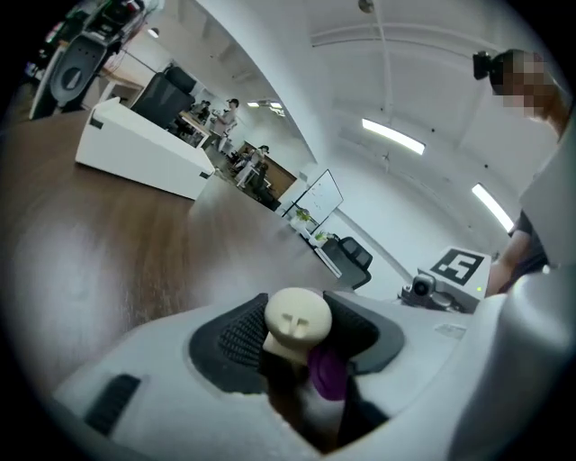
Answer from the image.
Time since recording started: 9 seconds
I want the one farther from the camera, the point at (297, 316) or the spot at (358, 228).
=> the spot at (358, 228)
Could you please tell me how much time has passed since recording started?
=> It has been 9 seconds since recording started.
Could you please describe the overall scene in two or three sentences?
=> This is a tilted, wide-angle view of a bright indoor workspace, with a gripper in the foreground holding a cream-coloured rounded object. A brown wood-look surface stretches out on the left, and a person stands close by on the right. Further back there are other people, desks, a dark office chair and a whiteboard.
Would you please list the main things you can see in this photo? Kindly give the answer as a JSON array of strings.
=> ["gripper jaws", "cream-coloured rounded object", "purple object", "brown tabletop", "white box-like object", "office chair", "whiteboard", "ceiling lights", "black-and-white square marker", "people"]
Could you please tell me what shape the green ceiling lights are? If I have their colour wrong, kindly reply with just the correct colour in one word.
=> White
